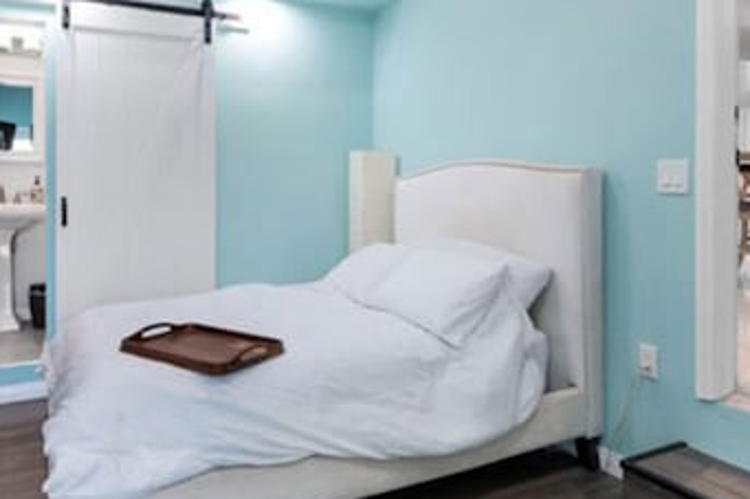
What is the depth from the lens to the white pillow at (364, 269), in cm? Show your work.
Opposite edges: (394, 243), (347, 298)
Real span across the line of sight ≈ 34.0 cm
Apparent span = √((394 − 347)² + (298 − 243)²) = 72 px
Focal length ≈ 590 px
Depth = focal length × real span / apparent span = 590 × 34.0 / 72 = 278.6 cm
